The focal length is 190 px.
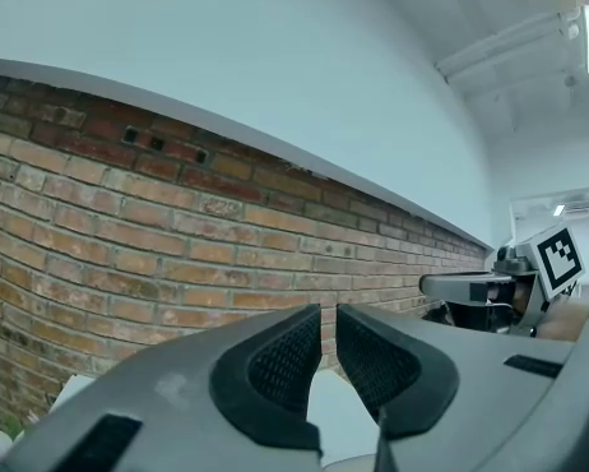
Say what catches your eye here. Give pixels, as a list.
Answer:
- table (338, 415)

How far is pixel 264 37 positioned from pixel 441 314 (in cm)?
154.0

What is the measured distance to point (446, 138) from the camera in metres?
0.899

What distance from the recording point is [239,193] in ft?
1.685

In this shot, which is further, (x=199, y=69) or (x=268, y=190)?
(x=268, y=190)

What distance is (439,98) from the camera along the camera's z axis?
2.939 ft

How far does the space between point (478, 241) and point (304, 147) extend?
1.840 m

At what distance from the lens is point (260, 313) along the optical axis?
544 mm

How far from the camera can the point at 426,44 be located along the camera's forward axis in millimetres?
913

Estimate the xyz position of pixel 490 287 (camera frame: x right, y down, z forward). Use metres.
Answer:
(0.197, 0.061, 0.138)

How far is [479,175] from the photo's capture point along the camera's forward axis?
4.261ft

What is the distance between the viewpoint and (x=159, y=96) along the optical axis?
0.297m

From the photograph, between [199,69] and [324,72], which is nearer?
[199,69]

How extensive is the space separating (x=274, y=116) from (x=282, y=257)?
0.382 metres

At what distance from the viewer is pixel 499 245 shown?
62.54 inches

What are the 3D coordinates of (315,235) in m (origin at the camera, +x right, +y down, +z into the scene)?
(0.068, -0.001, 0.627)

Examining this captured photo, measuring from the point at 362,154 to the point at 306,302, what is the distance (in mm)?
503

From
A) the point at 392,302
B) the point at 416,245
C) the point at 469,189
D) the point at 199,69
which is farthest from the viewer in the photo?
the point at 469,189
